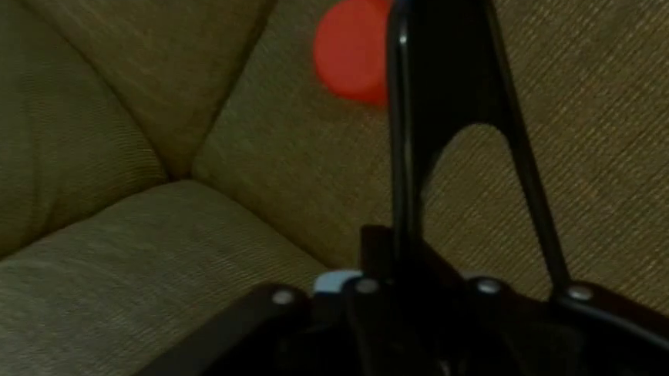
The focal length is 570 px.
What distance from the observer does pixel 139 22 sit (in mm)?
519

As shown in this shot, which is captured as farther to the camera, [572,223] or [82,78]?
[82,78]

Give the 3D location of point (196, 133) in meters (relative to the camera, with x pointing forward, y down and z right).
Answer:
(0.530, -0.052, -0.132)

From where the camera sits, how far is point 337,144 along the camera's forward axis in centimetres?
44.7

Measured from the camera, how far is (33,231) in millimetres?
438

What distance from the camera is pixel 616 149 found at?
35.0 centimetres

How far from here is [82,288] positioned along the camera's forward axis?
0.38 meters

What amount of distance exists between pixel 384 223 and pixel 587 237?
0.452ft

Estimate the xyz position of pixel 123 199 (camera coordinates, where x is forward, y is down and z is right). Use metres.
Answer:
(0.496, 0.011, -0.191)

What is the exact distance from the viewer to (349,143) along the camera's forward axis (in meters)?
0.44

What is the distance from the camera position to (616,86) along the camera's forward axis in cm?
34.4

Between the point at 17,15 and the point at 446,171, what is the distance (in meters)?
0.46

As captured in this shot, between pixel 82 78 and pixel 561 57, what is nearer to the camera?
pixel 561 57

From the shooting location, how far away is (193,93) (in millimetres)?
516

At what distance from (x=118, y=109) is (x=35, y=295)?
22.8cm

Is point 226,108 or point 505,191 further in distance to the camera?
point 226,108

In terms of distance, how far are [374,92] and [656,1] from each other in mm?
157
